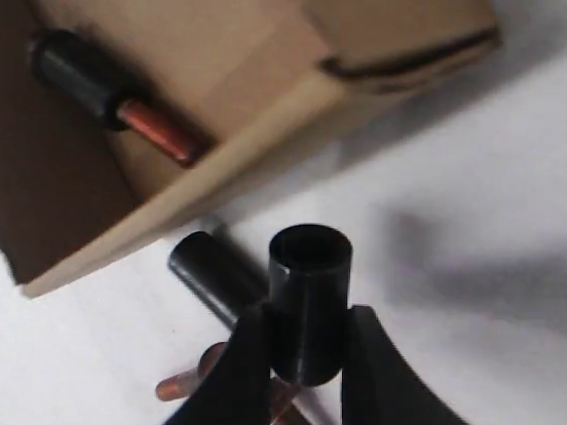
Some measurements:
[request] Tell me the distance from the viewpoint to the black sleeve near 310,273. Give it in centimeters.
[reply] 10.0 cm.
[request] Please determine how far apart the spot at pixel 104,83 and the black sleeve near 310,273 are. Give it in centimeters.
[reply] The distance is about 10.0 cm.
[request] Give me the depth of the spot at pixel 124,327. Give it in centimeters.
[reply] Roughly 26.4 cm.
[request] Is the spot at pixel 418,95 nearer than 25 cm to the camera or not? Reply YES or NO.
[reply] YES
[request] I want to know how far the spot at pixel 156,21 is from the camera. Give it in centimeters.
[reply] The camera is 15.1 cm from the spot at pixel 156,21.
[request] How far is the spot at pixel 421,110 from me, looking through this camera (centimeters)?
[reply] 11.6 cm, roughly.
